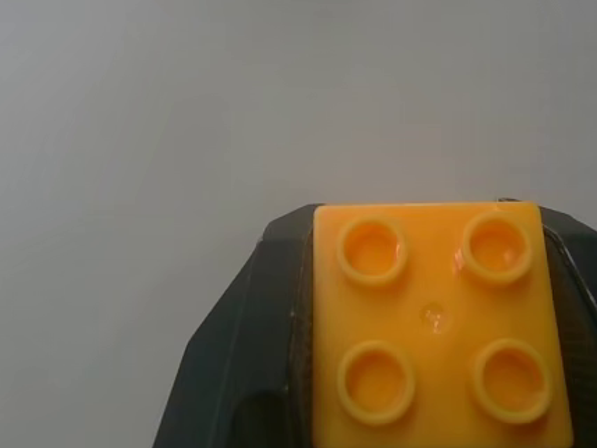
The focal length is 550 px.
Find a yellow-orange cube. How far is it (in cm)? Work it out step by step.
Location: (437, 355)
Edge pixels: (313, 326), (555, 326)
Size in pixels = 555 - 313 = 242 px
Real size ~ 3.2 cm
Distance = focal length * real size / size in pixels = 550 * 3.2 / 242 = 7.3 cm
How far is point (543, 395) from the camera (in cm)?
6.7
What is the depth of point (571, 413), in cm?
6.8
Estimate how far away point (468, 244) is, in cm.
7.4
